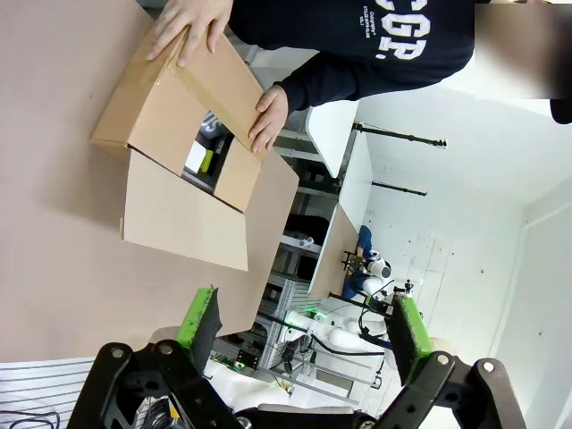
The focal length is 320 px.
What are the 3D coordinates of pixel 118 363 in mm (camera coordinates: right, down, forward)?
(-51, 43, 82)

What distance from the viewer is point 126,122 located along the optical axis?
38.7 centimetres

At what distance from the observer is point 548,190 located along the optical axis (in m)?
2.304

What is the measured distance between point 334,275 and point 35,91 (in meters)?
2.098

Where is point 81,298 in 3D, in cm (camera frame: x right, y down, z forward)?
(-34.8, 13.4, 46.3)

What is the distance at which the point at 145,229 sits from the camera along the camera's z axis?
40.6 centimetres

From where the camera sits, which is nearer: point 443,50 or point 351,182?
point 443,50

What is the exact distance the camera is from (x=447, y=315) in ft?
9.238

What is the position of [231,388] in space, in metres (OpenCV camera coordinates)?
(-0.161, 0.493, 0.851)

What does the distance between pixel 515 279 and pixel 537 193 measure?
867 mm

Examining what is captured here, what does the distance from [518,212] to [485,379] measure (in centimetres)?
358.5

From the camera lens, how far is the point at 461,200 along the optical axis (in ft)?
9.943

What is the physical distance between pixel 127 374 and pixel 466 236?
340.7 cm

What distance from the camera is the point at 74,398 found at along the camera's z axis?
0.590 m

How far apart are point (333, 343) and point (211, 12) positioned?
184.2 centimetres

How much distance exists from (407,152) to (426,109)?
2.494 ft

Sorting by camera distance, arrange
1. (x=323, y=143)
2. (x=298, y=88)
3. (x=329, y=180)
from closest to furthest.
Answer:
1. (x=298, y=88)
2. (x=323, y=143)
3. (x=329, y=180)

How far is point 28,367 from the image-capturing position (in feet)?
1.503

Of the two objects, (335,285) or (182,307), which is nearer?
(182,307)

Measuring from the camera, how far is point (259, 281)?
1108mm

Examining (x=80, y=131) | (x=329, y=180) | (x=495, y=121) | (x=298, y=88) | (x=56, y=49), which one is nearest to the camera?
(x=56, y=49)

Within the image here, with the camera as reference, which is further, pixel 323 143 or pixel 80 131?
pixel 323 143

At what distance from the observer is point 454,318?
278.4 cm
